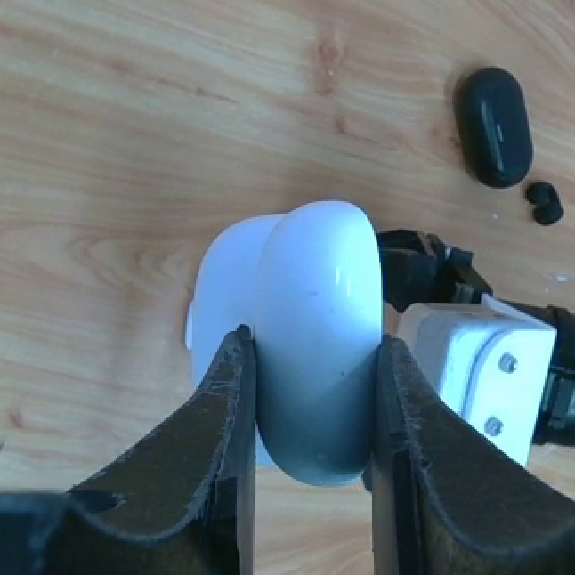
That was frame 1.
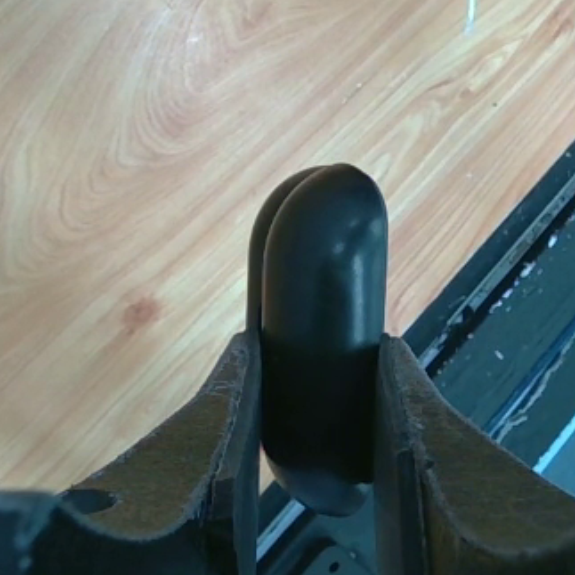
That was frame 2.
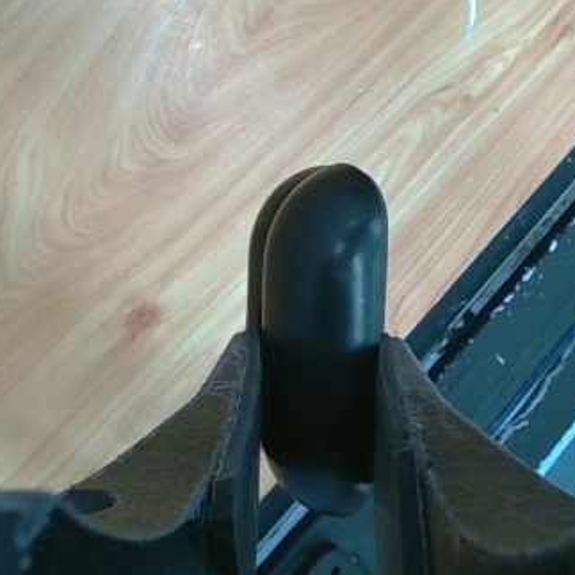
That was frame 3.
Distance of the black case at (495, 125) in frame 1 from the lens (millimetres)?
415 millimetres.
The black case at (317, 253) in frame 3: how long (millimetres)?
62 millimetres.
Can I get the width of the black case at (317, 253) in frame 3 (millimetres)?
22 millimetres.
